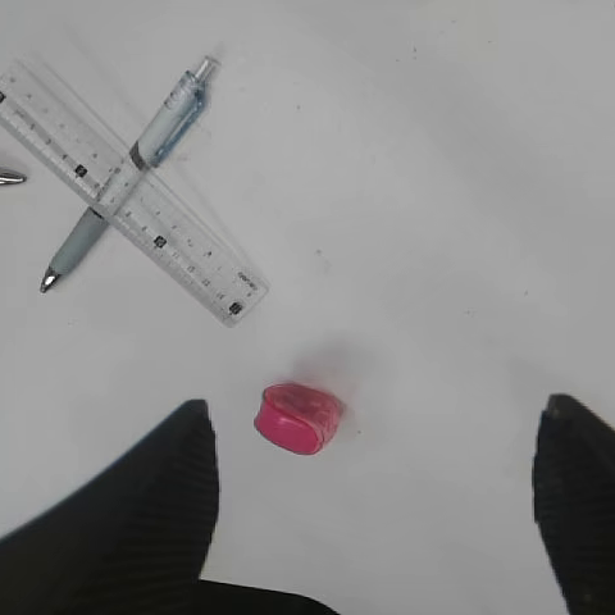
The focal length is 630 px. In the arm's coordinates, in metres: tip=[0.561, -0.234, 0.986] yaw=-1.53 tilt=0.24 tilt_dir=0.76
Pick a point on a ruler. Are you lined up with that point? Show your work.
Ruler: at (30, 101)
Spot straight below the gripper: (427, 238)
Gap right in the image ≈ -0.192 m
Gap up in the image ≈ 0.065 m
Image right, in the arm's axes = (cos(yaw), sin(yaw)) = (cos(-1.53), sin(-1.53)) = (0.041, -0.999)
Image up, in the arm's axes = (-sin(yaw), cos(yaw)) = (0.999, 0.041)
Move = gap right × image right + gap up × image up = -0.192 × (0.041, -0.999) + 0.065 × (0.999, 0.041) = (0.057, 0.194) m
Target = tip + move = (0.561, -0.234) + (0.057, 0.194) = (0.618, -0.040) m
Length of the move = √(0.057² + 0.194²) = 0.202 m
Lined up (within 0.02 m)? 0.202 ≥ 0.02, so no
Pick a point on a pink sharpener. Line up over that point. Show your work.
Pink sharpener: at (300, 417)
Spot straight below the gripper: (427, 238)
Gap right in the image ≈ -0.056 m
Gap up in the image ≈ -0.081 m
Image right, in the arm's axes = (cos(yaw), sin(yaw)) = (cos(-1.53), sin(-1.53)) = (0.041, -0.999)
Image up, in the arm's axes = (-sin(yaw), cos(yaw)) = (0.999, 0.041)
Move = gap right × image right + gap up × image up = -0.056 × (0.041, -0.999) + (-0.081) × (0.999, 0.041) = (-0.083, 0.053) m
Target = tip + move = (0.561, -0.234) + (-0.083, 0.053) = (0.478, -0.181) m
Length of the move = √((-0.083)² + 0.053²) = 0.098 m
Lined up already (within 0.02 m)? 0.098 ≥ 0.02, so no
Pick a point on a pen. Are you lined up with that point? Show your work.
Pen: at (186, 103)
Spot straight below the gripper: (427, 238)
Gap right in the image ≈ -0.116 m
Gap up in the image ≈ 0.064 m
Image right, in the arm's axes = (cos(yaw), sin(yaw)) = (cos(-1.53), sin(-1.53)) = (0.041, -0.999)
Image up, in the arm's axes = (-sin(yaw), cos(yaw)) = (0.999, 0.041)
Move = gap right × image right + gap up × image up = -0.116 × (0.041, -0.999) + 0.064 × (0.999, 0.041) = (0.059, 0.119) m
Target = tip + move = (0.561, -0.234) + (0.059, 0.119) = (0.620, -0.115) m
Length of the move = √(0.059² + 0.119²) = 0.133 m
Lined up (within 0.02 m)? 0.133 ≥ 0.02, so no
